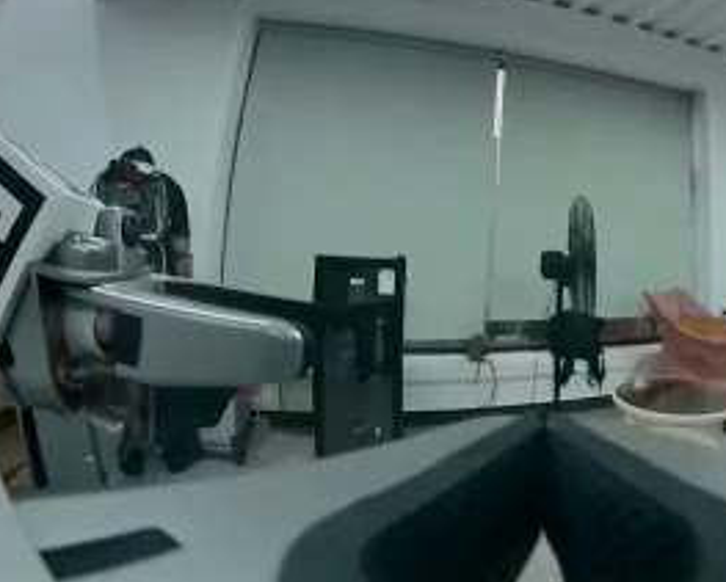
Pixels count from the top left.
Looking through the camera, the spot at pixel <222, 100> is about 2602 mm away.
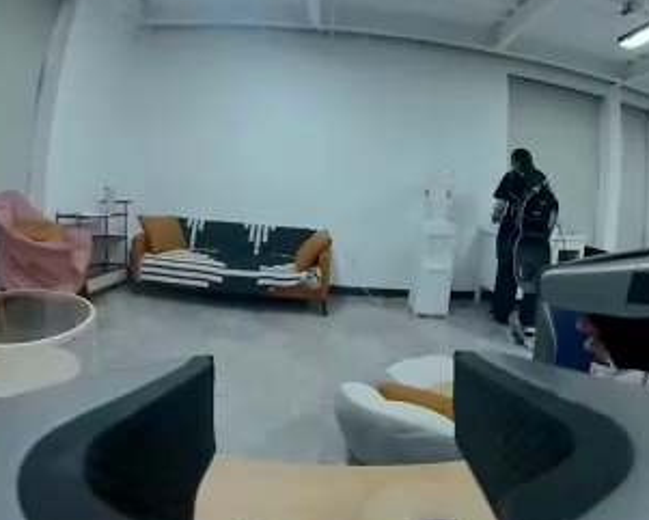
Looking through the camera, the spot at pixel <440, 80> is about 2967 mm away.
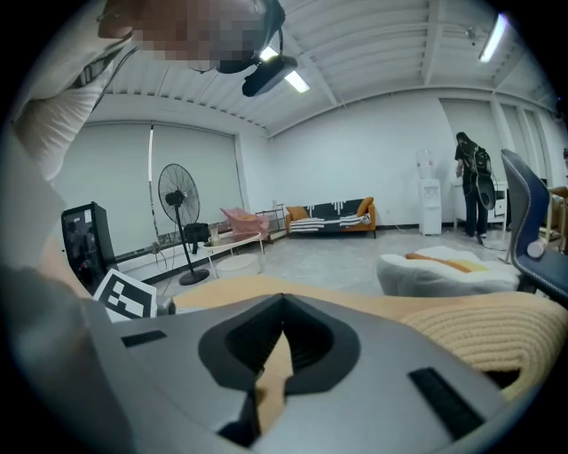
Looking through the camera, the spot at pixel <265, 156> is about 3248 mm away.
